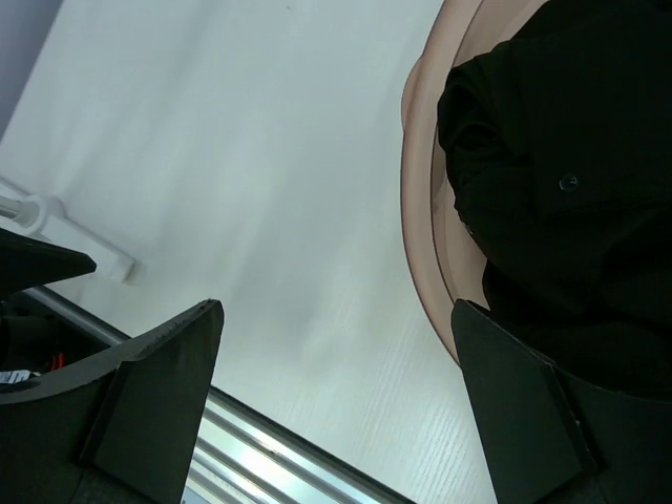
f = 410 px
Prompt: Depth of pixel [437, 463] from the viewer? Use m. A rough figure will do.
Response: Approximately 0.34 meters.

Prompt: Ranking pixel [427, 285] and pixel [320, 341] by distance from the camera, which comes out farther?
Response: Probably pixel [320, 341].

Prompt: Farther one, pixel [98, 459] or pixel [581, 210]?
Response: Pixel [581, 210], I'd say.

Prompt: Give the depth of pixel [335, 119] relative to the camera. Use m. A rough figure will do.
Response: Pixel [335, 119] sits about 0.43 meters away.

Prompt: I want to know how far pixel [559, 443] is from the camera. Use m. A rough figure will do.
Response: The depth is 0.08 meters.

